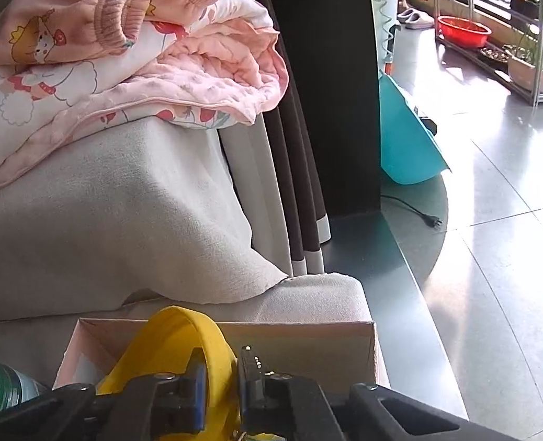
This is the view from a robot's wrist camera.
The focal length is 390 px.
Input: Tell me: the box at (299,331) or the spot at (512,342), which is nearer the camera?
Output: The box at (299,331)
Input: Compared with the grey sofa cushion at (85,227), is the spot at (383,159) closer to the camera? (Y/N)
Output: N
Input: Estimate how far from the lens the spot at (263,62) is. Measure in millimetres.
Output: 477 mm
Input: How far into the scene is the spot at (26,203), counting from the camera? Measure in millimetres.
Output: 250 mm
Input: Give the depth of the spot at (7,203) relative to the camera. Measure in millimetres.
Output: 253 mm
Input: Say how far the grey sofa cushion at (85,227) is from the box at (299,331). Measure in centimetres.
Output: 16.1 cm
